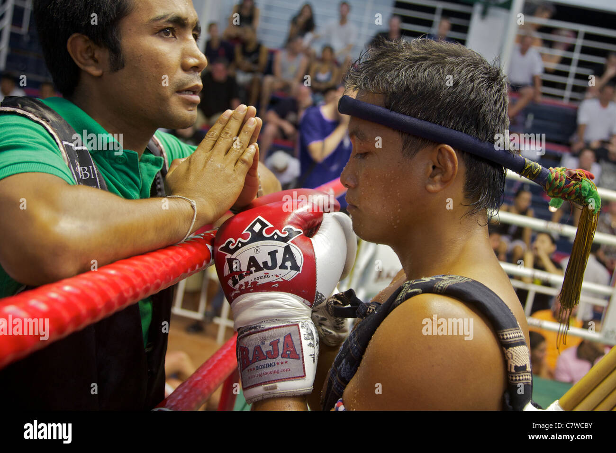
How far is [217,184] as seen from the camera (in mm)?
1276

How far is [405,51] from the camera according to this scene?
4.14 feet

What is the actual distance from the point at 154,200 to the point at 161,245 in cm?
12

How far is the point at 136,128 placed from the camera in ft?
5.07

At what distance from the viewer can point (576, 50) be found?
8438 mm

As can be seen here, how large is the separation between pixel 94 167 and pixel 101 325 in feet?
1.28

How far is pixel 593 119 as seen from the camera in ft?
23.9

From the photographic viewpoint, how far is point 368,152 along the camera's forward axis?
1.25 m

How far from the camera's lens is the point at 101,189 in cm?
120

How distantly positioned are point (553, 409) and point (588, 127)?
734 centimetres

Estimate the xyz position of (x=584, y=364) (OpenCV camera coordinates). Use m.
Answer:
(2.38, 1.19, 4.34)

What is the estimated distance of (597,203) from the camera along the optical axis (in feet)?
4.17

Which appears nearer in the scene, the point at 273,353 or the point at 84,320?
the point at 84,320

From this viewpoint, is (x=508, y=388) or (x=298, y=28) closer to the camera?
(x=508, y=388)

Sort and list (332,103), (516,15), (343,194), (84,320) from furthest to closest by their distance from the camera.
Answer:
1. (516,15)
2. (332,103)
3. (343,194)
4. (84,320)

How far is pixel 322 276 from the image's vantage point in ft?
3.94

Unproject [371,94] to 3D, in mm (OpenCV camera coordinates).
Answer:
(158, -326, 1245)

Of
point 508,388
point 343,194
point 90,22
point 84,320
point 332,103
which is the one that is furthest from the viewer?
point 332,103

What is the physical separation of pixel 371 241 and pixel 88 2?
3.39 feet

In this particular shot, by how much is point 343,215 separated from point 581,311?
12.8 ft

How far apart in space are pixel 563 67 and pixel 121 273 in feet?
30.5

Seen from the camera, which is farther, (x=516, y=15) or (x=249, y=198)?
(x=516, y=15)

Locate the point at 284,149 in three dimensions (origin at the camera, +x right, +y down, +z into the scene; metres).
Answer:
(-0.34, -1.11, 7.19)
